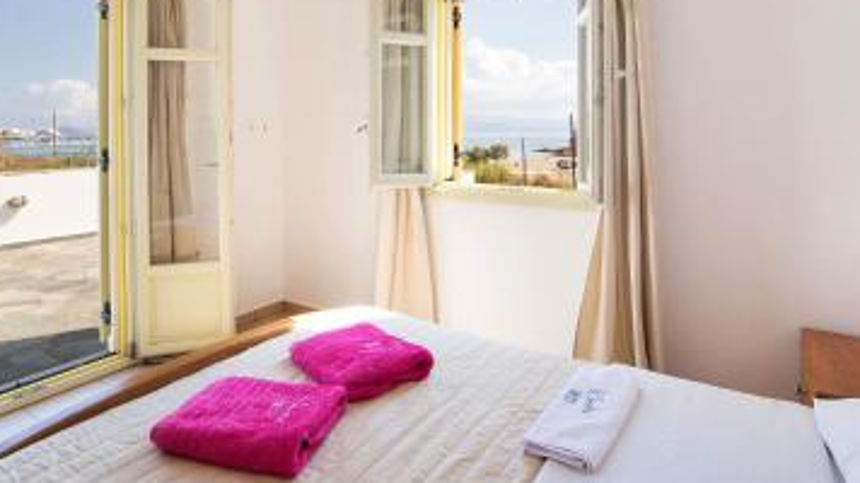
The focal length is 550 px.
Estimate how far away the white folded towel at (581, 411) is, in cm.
130.5
